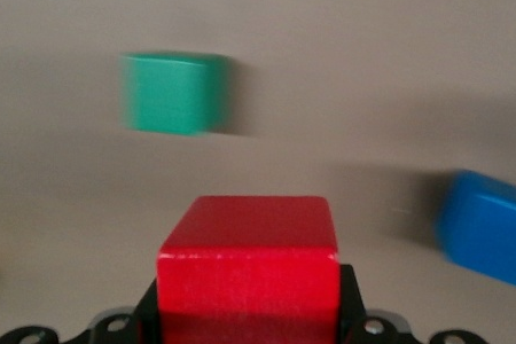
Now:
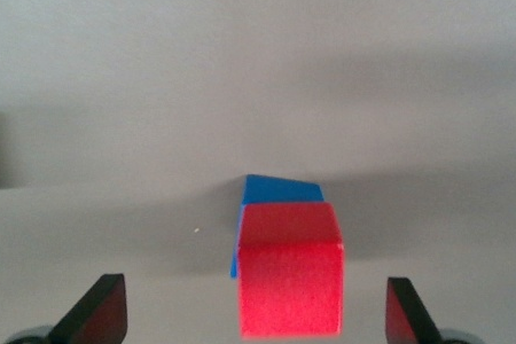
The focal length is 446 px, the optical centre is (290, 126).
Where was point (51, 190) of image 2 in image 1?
[282, 146]
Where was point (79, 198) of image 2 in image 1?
[305, 158]
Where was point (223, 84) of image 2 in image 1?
[465, 81]
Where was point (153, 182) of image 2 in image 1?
[375, 158]
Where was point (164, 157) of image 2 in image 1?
[392, 137]
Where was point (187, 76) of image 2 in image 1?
[434, 68]
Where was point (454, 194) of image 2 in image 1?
out of view
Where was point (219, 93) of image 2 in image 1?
[460, 89]
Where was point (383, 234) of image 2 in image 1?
out of view
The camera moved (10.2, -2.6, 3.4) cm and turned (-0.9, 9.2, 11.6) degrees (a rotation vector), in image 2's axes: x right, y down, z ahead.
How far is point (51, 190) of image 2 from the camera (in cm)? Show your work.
Same point in image 1: (282, 146)
Lens distortion: small
With the camera's turn undone = (282, 146) rotated by (0.9, -9.2, -11.6) degrees = (214, 148)
Disparity in x = 214 - 51 = 163 px
Pixels from centre = 214 - 290 = -76 px
Depth = (focal length · move right - pixels from centre · move ahead) / disparity = (446 · 10.2 - (-76) · 3.4) / 163 = (4549.2 - (-258.4)) / 163 = 4807.6 / 163 = 29.5 cm
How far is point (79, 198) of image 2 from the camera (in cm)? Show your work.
Same point in image 1: (305, 158)
Lens distortion: small
With the camera's turn undone = (305, 158) rotated by (0.9, -9.2, -11.6) degrees = (239, 155)
Disparity in x = 239 - 79 = 160 px
Pixels from centre = 239 - 290 = -51 px
Depth = (focal length · move right - pixels from centre · move ahead) / disparity = (446 · 10.2 - (-51) · 3.4) / 160 = (4549.2 - (-173.4)) / 160 = 4722.6 / 160 = 29.5 cm
